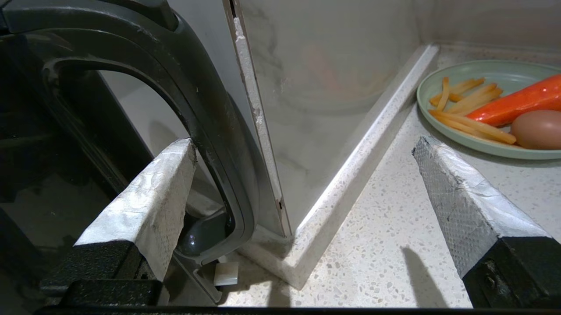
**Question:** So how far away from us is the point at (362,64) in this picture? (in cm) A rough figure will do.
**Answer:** approx. 23cm

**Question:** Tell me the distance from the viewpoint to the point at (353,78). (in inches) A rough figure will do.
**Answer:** approx. 9in

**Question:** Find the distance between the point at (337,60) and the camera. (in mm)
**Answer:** approx. 195mm

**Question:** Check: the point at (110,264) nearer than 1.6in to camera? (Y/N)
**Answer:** N

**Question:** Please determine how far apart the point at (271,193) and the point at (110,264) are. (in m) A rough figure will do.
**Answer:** approx. 0.12m

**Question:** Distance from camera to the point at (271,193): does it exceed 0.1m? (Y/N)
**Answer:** Y

